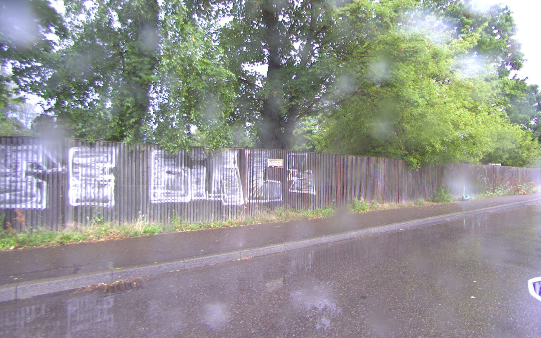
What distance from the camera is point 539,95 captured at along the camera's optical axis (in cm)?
3911

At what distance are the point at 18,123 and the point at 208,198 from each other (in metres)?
59.9

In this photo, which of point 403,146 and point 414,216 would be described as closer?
point 414,216

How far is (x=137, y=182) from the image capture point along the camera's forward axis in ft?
21.3

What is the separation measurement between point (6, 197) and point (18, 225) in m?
0.56

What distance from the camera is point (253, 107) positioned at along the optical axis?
413 inches

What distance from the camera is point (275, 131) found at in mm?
9633

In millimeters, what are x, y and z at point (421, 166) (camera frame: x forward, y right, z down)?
(14039, 7561, -250)

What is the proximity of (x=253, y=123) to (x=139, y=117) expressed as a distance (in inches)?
205

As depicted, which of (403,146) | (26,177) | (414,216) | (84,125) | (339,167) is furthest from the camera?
(403,146)

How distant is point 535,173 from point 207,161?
111ft

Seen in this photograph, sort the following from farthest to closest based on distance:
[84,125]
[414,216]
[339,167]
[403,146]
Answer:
[403,146] > [339,167] > [414,216] > [84,125]

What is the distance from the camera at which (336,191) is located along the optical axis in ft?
33.4

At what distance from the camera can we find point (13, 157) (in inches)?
211

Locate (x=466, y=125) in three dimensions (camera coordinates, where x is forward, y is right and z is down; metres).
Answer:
(11.16, 7.81, -1.76)

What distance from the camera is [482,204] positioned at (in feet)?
40.5

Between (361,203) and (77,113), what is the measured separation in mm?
9051

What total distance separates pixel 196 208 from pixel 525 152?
39582 millimetres

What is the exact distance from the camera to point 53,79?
590cm

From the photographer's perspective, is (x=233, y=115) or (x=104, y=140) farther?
(x=233, y=115)

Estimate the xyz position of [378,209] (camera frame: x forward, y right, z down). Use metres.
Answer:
(10.38, 3.96, 1.37)

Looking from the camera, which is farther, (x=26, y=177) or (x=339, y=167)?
(x=339, y=167)

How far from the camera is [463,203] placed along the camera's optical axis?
13.0m
